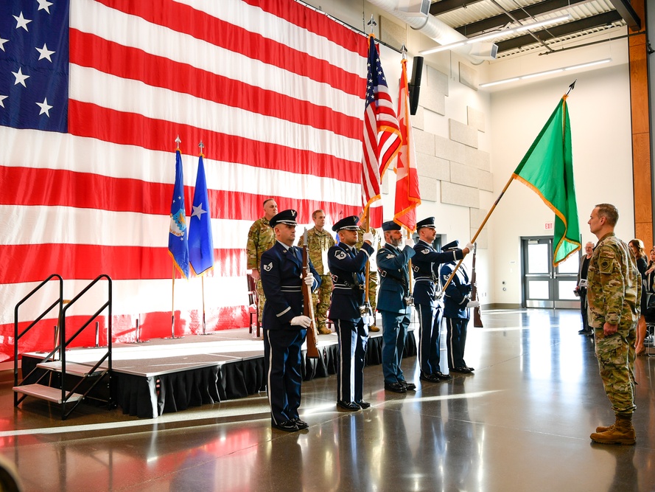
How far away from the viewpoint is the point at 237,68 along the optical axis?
8.39 m

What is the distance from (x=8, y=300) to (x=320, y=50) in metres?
6.61

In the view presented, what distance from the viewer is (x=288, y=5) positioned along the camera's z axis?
934 centimetres

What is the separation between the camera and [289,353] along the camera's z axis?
4239 millimetres

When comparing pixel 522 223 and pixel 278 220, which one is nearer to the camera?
pixel 278 220

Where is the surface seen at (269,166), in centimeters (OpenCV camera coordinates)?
(-91, -125, 879)

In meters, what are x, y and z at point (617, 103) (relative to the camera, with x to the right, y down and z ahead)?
(7.15, -3.51, 13.94)

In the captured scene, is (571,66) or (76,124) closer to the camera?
(76,124)

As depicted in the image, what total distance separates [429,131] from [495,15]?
10.7ft

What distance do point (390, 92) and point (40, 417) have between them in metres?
9.63

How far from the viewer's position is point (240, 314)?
8.28 metres

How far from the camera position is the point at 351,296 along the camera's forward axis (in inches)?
187

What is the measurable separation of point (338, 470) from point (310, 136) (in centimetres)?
705

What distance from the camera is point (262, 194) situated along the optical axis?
340 inches

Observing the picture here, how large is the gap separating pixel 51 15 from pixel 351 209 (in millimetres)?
5809

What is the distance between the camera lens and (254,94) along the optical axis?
8.61 m

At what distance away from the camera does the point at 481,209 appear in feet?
50.4

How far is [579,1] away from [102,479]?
13.4 metres

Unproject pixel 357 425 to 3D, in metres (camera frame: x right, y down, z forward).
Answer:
(0.23, 1.36, 4.28)

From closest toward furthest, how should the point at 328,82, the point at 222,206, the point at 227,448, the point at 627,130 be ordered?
the point at 227,448 < the point at 222,206 < the point at 328,82 < the point at 627,130

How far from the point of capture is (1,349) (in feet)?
18.6

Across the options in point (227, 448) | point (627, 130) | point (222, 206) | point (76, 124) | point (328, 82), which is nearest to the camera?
point (227, 448)

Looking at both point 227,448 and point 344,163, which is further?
point 344,163
